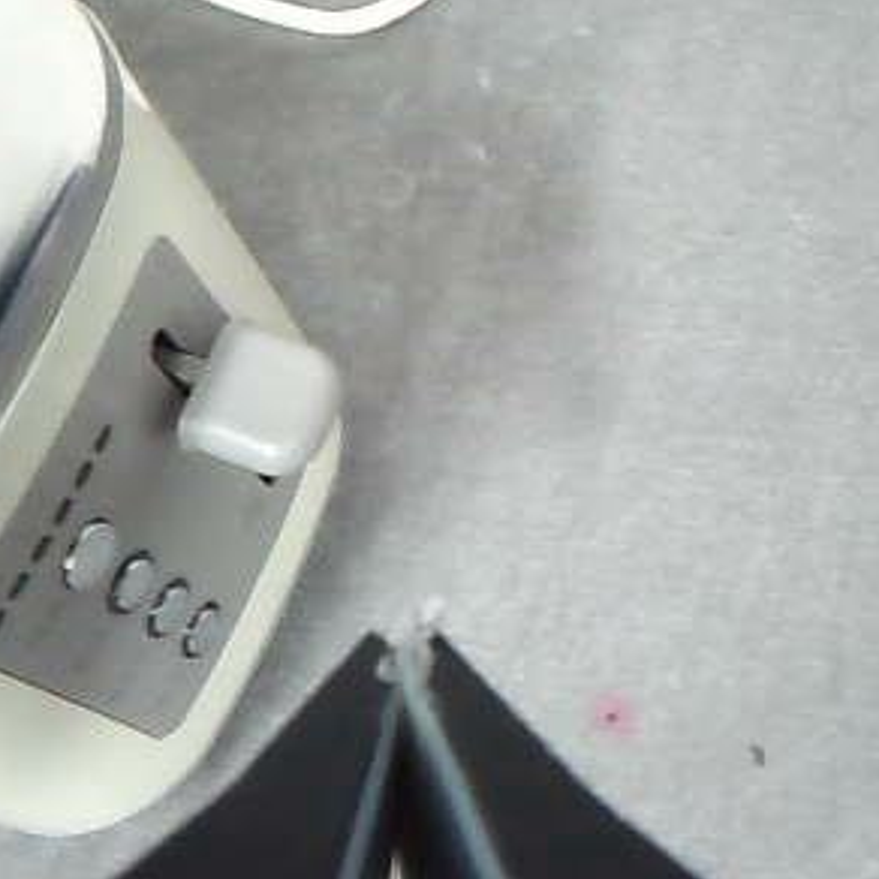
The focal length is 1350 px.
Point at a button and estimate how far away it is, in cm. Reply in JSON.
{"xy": [257, 401], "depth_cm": 26.1}
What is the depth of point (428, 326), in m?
0.409
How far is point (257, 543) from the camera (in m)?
0.333
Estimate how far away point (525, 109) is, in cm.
43.2
